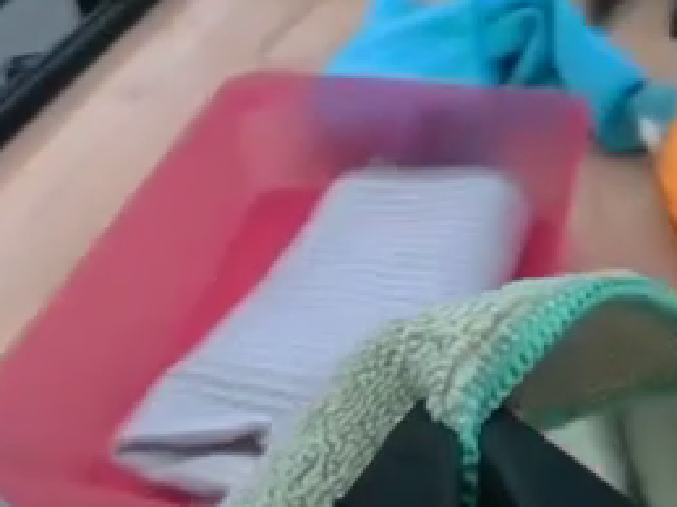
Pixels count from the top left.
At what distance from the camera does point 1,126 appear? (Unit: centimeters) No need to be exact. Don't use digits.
fifty-six centimetres
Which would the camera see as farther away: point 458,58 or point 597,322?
point 458,58
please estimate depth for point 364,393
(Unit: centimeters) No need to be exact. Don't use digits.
eleven centimetres
